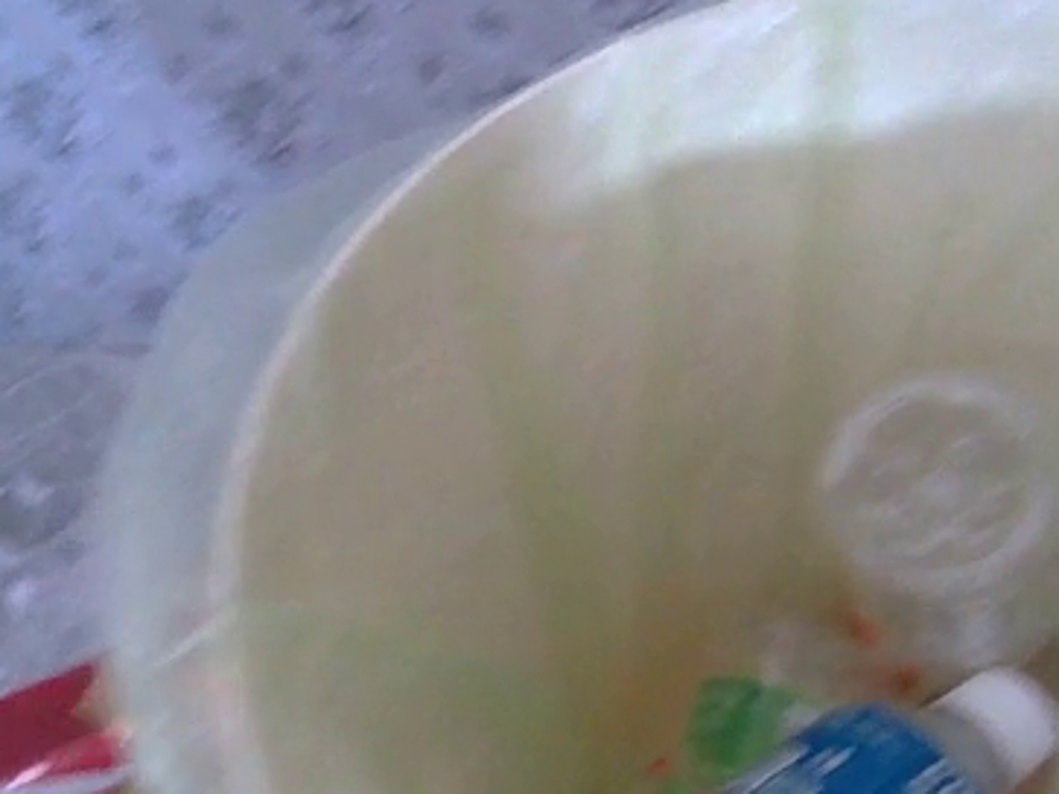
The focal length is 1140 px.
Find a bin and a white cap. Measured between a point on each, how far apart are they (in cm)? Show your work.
Bin: pixel (264, 620), depth ≈ 19.8 cm
White cap: pixel (1005, 719), depth ≈ 31.3 cm
Difference across the image ≈ 18.4 cm
Depth difference = 31.3 - 19.8 = 11.5 cm
Straight-line distance = sqrt(difference across the image^2 + depth difference^2) = sqrt(18.4^2 + 11.5^2) = 21.7 cm
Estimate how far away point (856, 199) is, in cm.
28.8
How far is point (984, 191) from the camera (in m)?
0.281
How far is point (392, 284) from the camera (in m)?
0.245
